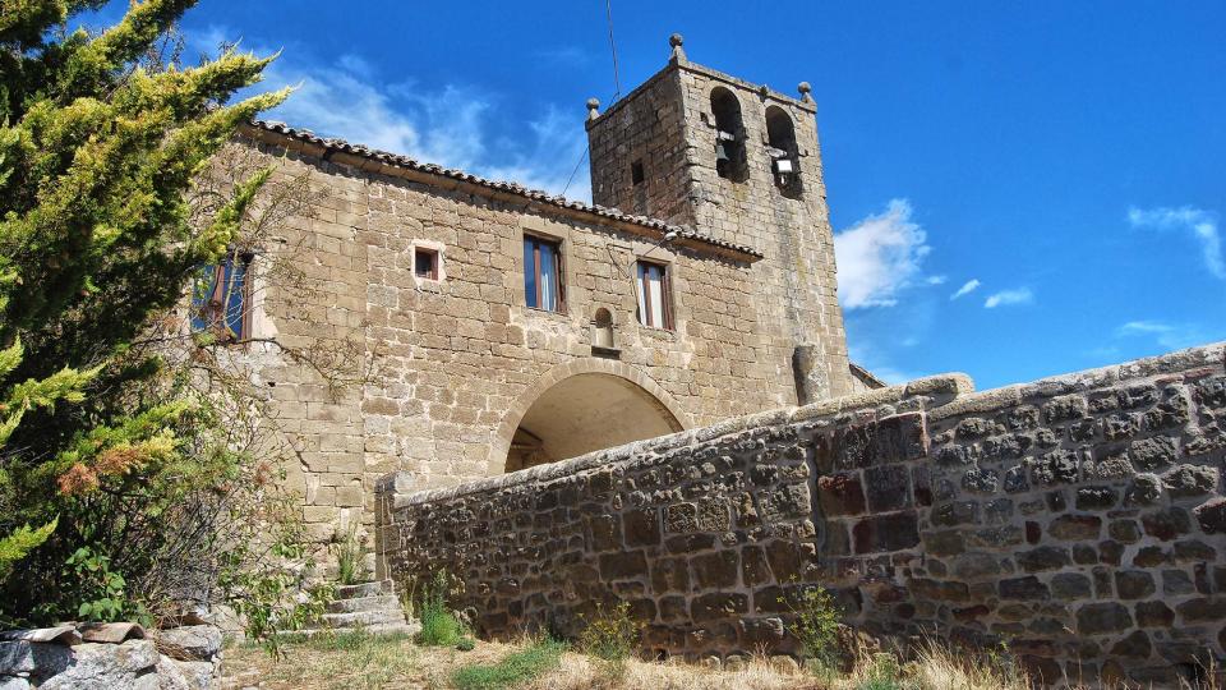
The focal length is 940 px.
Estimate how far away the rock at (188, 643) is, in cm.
557.4
